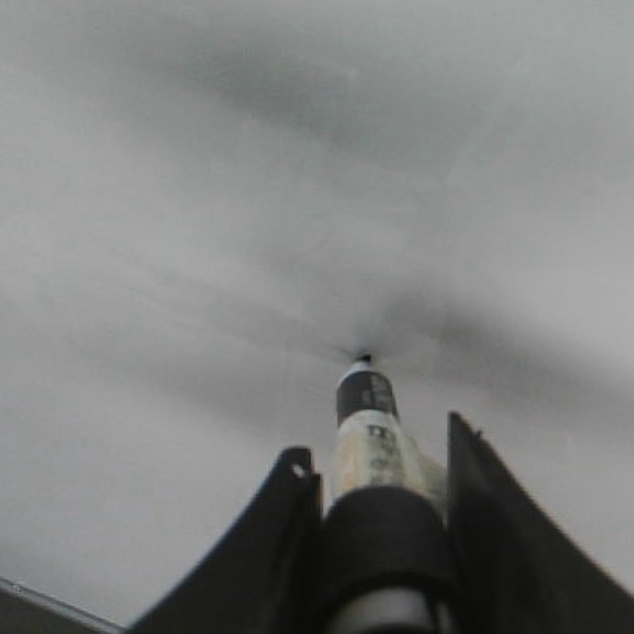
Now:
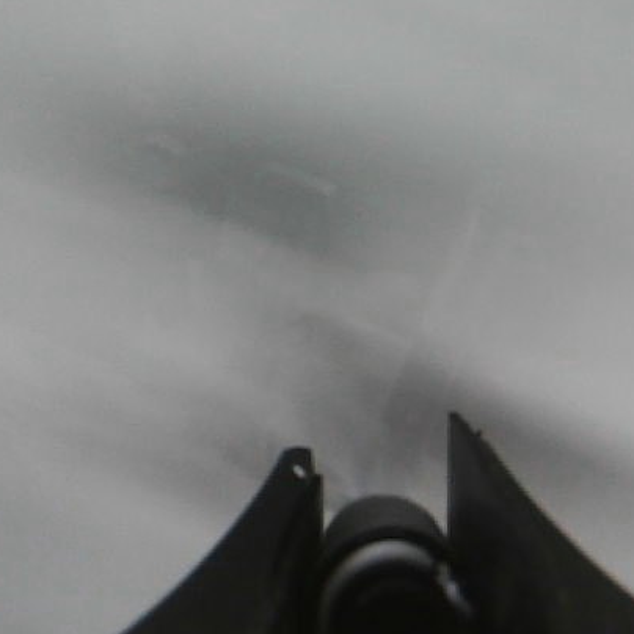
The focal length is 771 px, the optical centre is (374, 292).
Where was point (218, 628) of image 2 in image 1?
on the gripper
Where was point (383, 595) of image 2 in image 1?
on the gripper
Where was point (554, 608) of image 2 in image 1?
on the gripper
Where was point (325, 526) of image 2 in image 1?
on the gripper
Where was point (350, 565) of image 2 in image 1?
on the gripper
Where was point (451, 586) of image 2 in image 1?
on the gripper
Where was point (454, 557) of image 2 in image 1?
on the gripper
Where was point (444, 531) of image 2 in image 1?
on the gripper
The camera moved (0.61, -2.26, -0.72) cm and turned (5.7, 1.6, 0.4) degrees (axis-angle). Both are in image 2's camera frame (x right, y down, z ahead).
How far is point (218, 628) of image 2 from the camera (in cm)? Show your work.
In image 1: it moves with the camera, so can't triangulate
Estimated depth: about 7.2 cm
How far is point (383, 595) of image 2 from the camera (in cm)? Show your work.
In image 1: it moves with the camera, so can't triangulate
Estimated depth: about 8.5 cm
